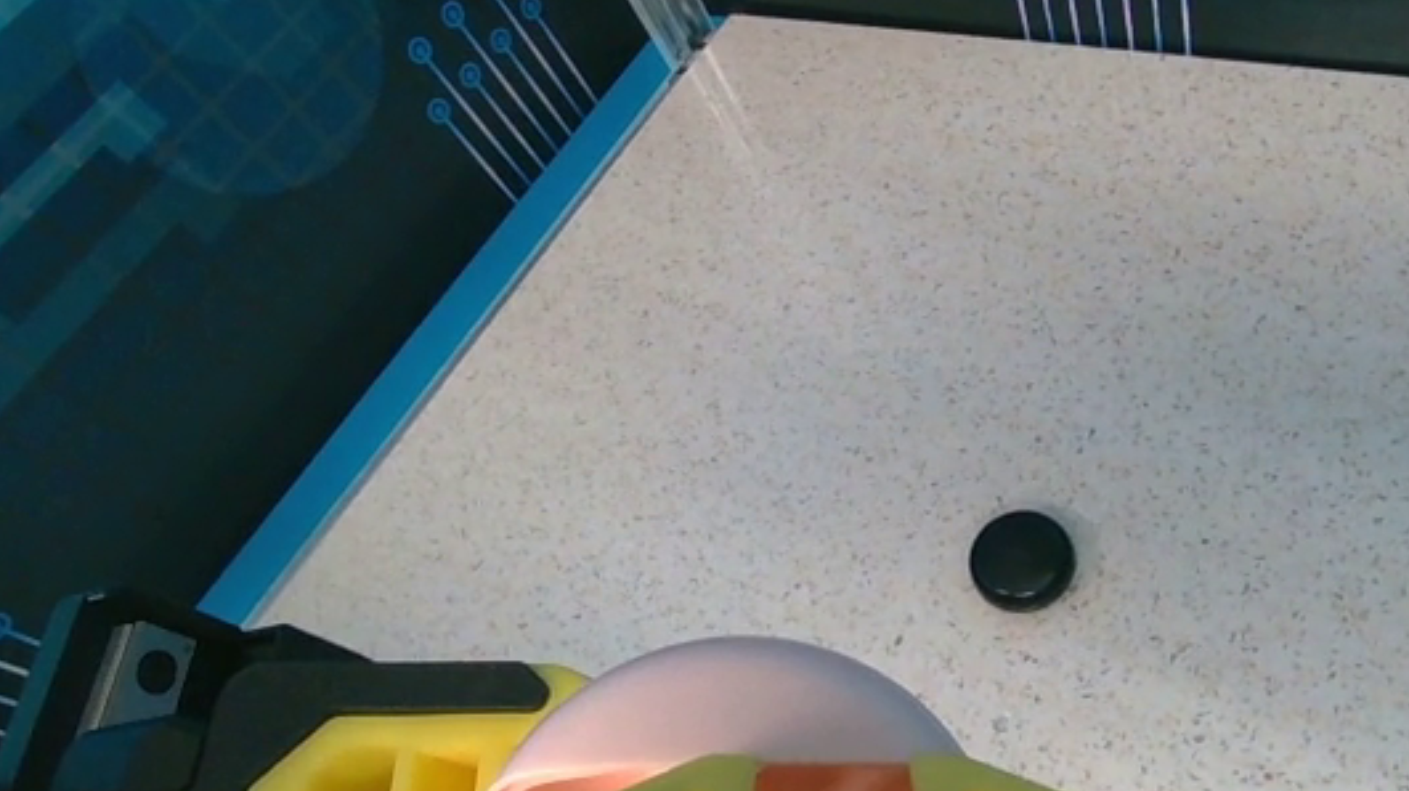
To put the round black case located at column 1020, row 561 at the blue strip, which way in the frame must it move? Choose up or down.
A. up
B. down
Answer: A
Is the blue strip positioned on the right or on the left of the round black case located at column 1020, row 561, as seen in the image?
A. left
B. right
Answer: A
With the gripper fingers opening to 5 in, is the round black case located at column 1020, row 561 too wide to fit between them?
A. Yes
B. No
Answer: B
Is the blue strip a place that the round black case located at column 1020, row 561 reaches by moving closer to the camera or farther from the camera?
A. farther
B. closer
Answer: A
